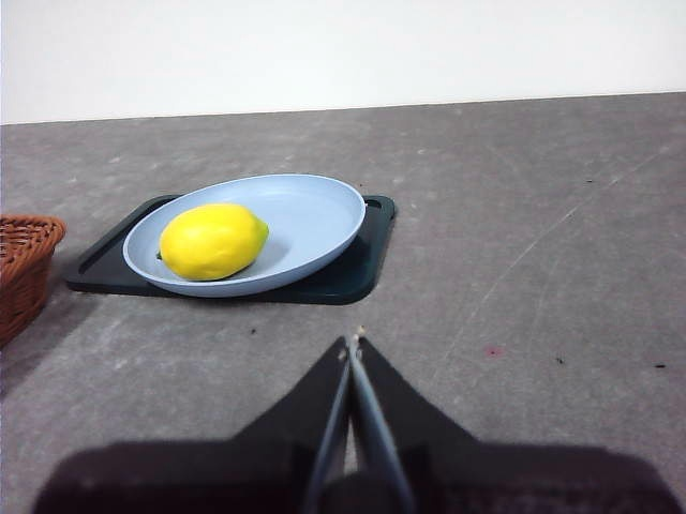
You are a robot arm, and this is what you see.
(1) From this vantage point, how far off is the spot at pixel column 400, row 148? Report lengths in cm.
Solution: Approximately 60.3 centimeters.
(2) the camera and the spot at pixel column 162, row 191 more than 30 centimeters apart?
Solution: Yes.
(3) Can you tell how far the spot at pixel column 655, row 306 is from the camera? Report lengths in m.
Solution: Approximately 0.317 meters.
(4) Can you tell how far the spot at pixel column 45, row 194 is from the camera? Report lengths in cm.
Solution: Approximately 59.2 centimeters.
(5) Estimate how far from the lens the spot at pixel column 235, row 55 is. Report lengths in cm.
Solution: Approximately 76.6 centimeters.
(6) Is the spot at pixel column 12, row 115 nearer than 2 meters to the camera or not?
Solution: Yes.
